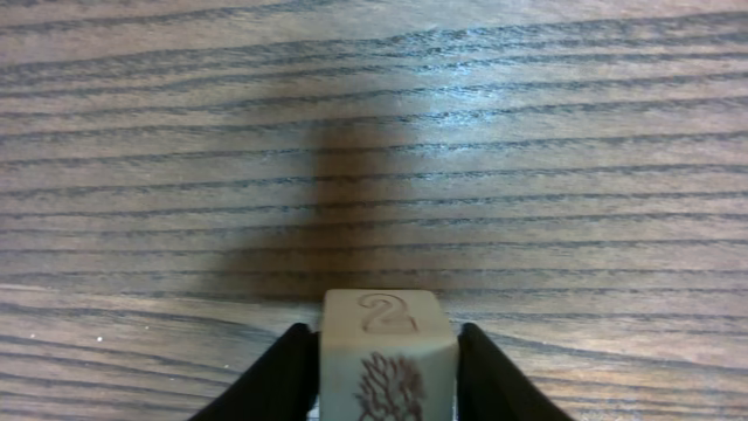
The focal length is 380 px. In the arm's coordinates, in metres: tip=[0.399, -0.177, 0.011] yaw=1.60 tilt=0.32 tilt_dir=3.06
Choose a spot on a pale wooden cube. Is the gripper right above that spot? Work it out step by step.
Pale wooden cube: pixel (388, 349)
Going straight down, the gripper lands at: (371, 345)
Error right in the picture ≈ 0.003 m
Error up in the picture ≈ 0.007 m
Picture right, in the arm's axes = (cos(yaw), sin(yaw)) = (cos(1.60), sin(1.60)) = (-0.029, 1.000)
Picture up, in the arm's axes = (-sin(yaw), cos(yaw)) = (-1.000, -0.029)
Move = error right × picture right + error up × picture up = 0.003 × (-0.029, 1.000) + 0.007 × (-1.000, -0.029) = (-0.007, 0.003) m
New position = tip + move = (0.399, -0.177) + (-0.007, 0.003) = (0.392, -0.174) m
Distance to move = √((-0.007)² + 0.003²) = 0.008 m
Lined up (within 0.02 m)? 0.008 < 0.02, so yes
